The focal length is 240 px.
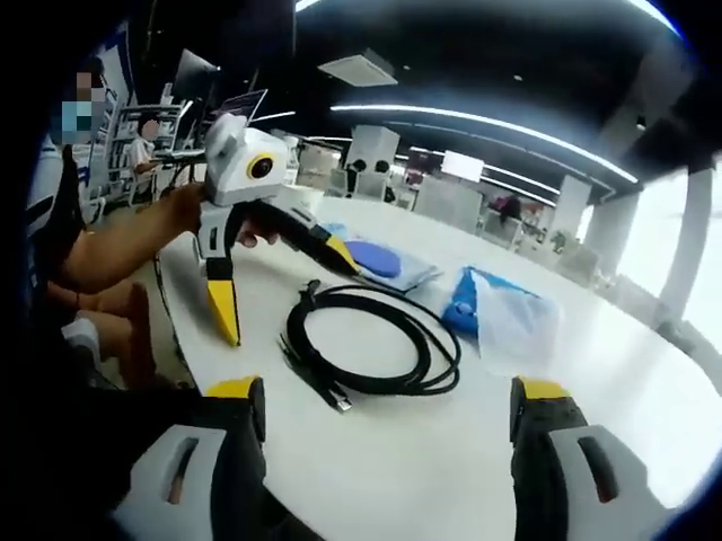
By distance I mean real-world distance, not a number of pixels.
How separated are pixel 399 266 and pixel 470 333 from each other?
142mm

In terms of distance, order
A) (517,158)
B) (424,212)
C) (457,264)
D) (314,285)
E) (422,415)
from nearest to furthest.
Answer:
1. (422,415)
2. (314,285)
3. (457,264)
4. (424,212)
5. (517,158)

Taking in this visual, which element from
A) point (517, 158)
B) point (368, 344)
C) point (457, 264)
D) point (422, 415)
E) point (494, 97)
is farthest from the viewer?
point (517, 158)

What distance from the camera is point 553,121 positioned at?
233.3 cm

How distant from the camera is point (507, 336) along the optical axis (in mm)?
221

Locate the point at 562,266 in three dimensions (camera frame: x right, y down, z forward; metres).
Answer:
(1.927, -0.090, 2.040)

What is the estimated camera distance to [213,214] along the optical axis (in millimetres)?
149

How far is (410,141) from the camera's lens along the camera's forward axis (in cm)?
479.3

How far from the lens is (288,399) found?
12.5 centimetres

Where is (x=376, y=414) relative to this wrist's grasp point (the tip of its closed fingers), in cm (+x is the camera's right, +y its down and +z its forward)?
(-1.5, 3.3, 0.6)

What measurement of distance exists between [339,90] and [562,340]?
517.8cm

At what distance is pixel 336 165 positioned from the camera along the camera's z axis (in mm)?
4743

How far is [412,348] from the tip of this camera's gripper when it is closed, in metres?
0.081

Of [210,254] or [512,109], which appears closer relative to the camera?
[210,254]

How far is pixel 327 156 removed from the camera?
469.6 cm

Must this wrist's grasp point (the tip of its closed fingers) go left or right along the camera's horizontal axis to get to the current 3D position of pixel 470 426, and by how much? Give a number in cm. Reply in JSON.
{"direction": "right", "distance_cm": 5.1}

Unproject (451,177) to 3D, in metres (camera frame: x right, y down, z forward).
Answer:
(1.040, -1.468, 3.290)

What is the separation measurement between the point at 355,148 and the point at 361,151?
0.496 ft

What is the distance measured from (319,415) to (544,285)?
700 mm

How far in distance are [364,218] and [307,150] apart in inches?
194.02

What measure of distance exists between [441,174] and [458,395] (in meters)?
3.664

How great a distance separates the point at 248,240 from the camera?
0.742 feet

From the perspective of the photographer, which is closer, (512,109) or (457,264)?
(457,264)

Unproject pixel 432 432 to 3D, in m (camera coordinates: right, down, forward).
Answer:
(0.032, 0.102, 0.128)

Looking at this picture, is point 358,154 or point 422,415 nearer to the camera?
point 422,415

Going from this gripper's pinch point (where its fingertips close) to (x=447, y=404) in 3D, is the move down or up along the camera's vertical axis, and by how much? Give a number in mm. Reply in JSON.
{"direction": "down", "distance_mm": 40}

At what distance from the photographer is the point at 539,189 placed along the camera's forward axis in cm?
423.2
